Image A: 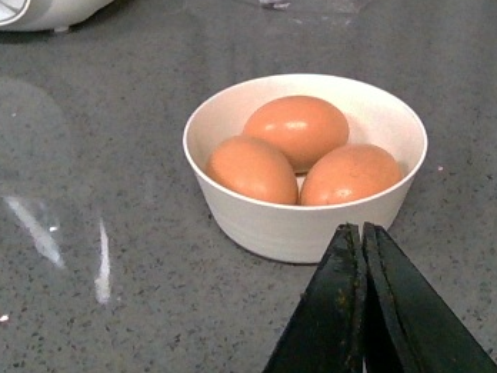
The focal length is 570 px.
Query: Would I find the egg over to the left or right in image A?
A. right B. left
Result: A.
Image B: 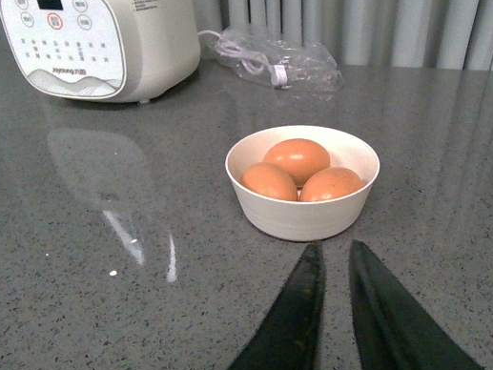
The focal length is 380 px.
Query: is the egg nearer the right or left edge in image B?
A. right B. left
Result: A.
